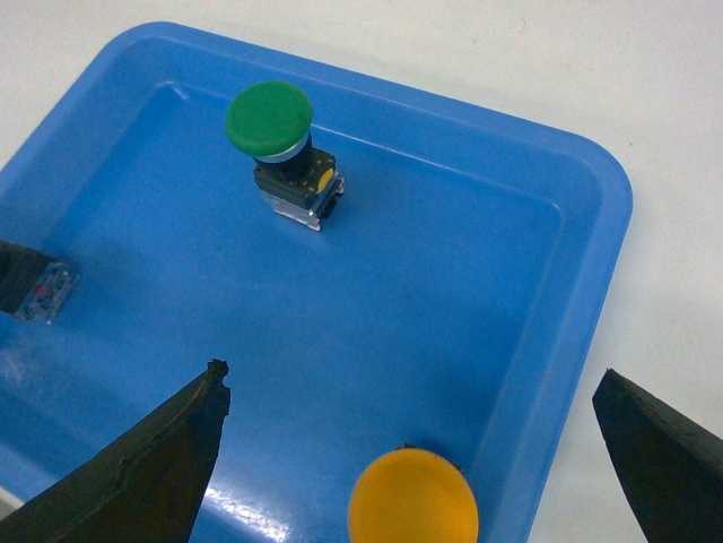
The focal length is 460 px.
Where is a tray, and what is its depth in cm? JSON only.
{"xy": [427, 321], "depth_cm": 23.3}
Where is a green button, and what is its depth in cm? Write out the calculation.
Location: (269, 115)
Endpoints: (226, 119), (311, 119)
Span in pixels = 311 - 226 = 85 px
Physical span ≈ 3.8 cm
Distance = focal length × physical span / span in pixels = 460 × 3.8 / 85 = 20.6 cm
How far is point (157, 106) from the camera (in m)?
0.31
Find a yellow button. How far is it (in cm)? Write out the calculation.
Location: (410, 498)
Endpoints: (351, 495), (472, 495)
Span in pixels = 472 - 351 = 121 px
Physical span ≈ 3.7 cm
Distance = focal length × physical span / span in pixels = 460 × 3.7 / 121 = 14.1 cm
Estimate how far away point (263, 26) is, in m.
0.33
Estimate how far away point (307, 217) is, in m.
0.24
